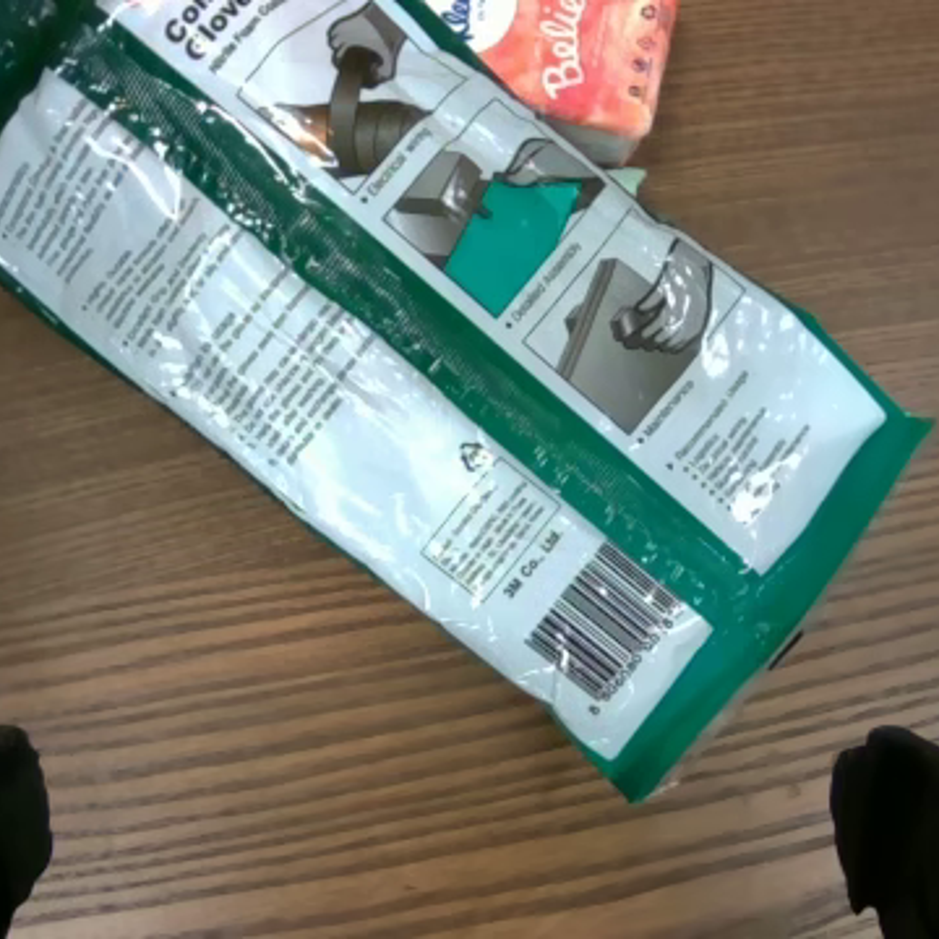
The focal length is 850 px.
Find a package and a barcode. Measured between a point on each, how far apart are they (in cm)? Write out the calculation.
Package: pixel (582, 439), depth ~ 22.5 cm
Barcode: pixel (603, 624), depth ~ 23.1 cm
Offset across the image ~ 5.1 cm
Depth offset = 23.1 - 22.5 = 0.6 cm
Distance = sqrt(offset across the image**2 + depth offset**2) = sqrt(5.1**2 + 0.6**2) = 5.1 cm
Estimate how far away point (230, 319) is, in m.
0.219
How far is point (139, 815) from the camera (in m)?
0.243
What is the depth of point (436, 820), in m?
0.255
